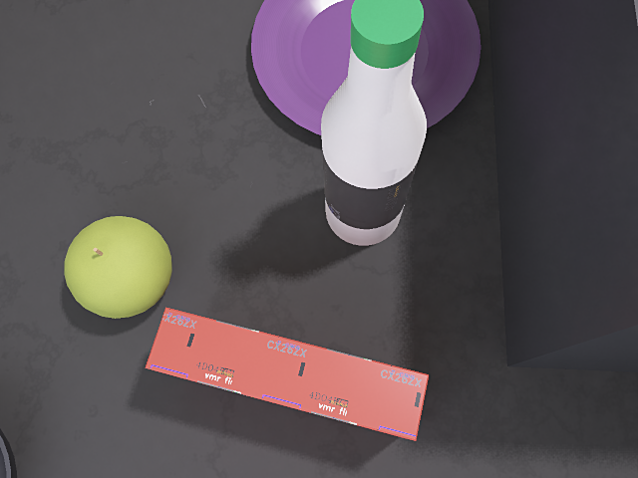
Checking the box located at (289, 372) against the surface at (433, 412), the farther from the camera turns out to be the surface at (433, 412).
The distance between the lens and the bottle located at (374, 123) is 11 in.
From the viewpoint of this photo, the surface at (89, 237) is 15 in away.
